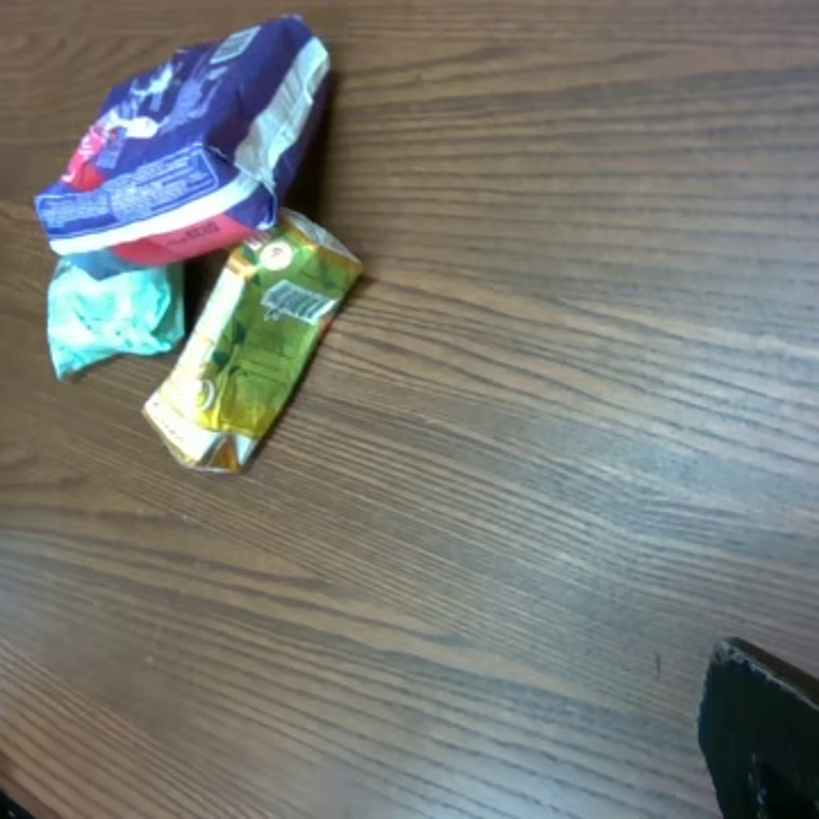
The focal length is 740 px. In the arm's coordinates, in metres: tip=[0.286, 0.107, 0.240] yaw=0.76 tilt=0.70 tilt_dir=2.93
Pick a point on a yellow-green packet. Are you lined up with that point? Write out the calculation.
Yellow-green packet: pixel (290, 271)
Spot straight below the gripper: (594, 554)
Offset right in the image ≈ -0.126 m
Offset up in the image ≈ 0.131 m
Image right, in the arm's axes = (cos(yaw), sin(yaw)) = (cos(0.76), sin(0.76)) = (0.725, 0.689)
Image up, in the arm's axes = (-sin(yaw), cos(yaw)) = (-0.689, 0.725)
Move = offset right · image right + offset up · image up = -0.126 · (0.725, 0.689) + 0.131 · (-0.689, 0.725) = (-0.182, 0.008) m
Goal = tip + move = (0.286, 0.107) + (-0.182, 0.008) = (0.104, 0.115) m
Length of the move = √((-0.182)² + 0.008²) = 0.182 m
Lined up (within 0.02 m)? 0.182 ≥ 0.02, so no
